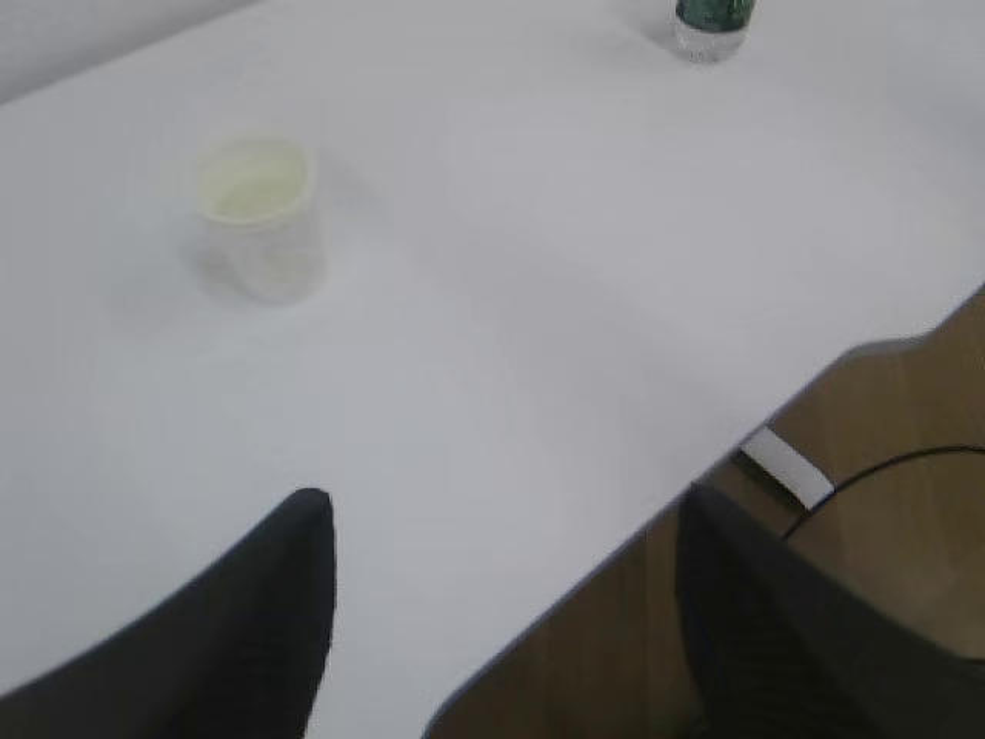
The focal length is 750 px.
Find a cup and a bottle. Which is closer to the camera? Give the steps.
Cup: pixel (257, 203), depth ≈ 45.6 cm
Bottle: pixel (710, 26), depth ≈ 58.4 cm
Depths: 45.6 < 58.4
Answer: cup
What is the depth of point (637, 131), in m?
0.56
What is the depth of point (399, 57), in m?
0.62
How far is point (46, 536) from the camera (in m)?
0.39
